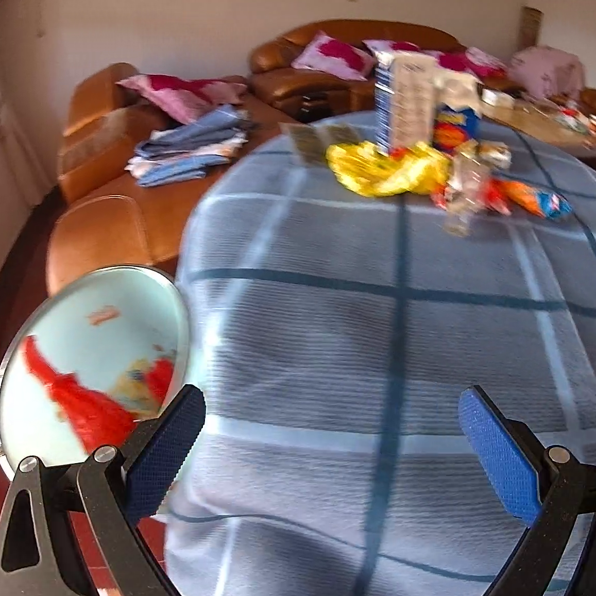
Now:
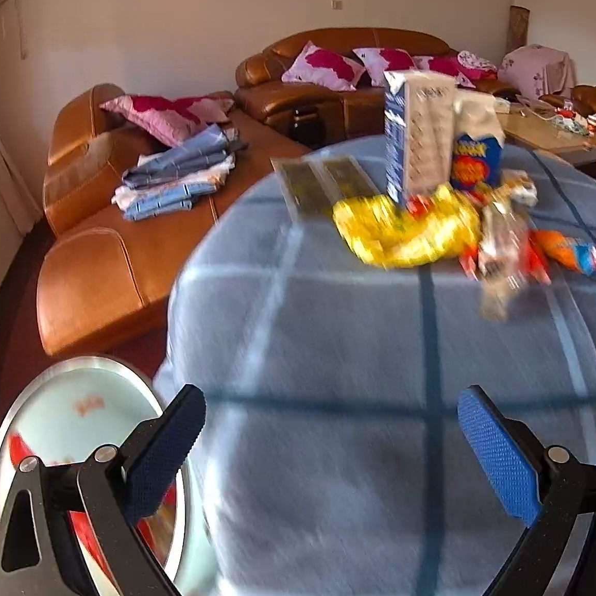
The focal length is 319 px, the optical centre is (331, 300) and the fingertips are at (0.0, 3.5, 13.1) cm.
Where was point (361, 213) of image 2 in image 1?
[349, 153]
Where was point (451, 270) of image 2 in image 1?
[424, 204]
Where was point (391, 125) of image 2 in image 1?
[382, 94]
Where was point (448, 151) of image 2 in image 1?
[429, 117]
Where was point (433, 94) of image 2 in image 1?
[415, 69]
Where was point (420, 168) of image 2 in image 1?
[404, 130]
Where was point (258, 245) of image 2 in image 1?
[267, 181]
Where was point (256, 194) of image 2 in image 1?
[267, 149]
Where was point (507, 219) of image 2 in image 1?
[470, 163]
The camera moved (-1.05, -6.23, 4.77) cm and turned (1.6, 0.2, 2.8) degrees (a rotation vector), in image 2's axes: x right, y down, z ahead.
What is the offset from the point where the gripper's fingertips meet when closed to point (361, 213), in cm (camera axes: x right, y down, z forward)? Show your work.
Same point in image 1: (349, 153)
Lens distortion: too large to triangulate
Depth ≈ 21.6 cm
Right of the camera ≈ 2.1 cm
Down from the camera ≈ -6.1 cm
Offset = (right, down, depth) - fingertips = (2.1, -6.1, 21.6) - (0.0, 3.5, 13.1) = (2.1, -9.6, 8.5) cm
Is that point where the fingertips would close? no
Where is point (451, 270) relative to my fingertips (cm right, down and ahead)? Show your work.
Same point in image 1: (424, 204)
Lens distortion: too large to triangulate
Depth ≈ 23.4 cm
Right of the camera ≈ 9.3 cm
Down from the camera ≈ -2.3 cm
Offset = (right, down, depth) - fingertips = (9.3, -2.3, 23.4) - (0.0, 3.5, 13.1) = (9.3, -5.8, 10.3) cm
Is that point where the fingertips would close? no
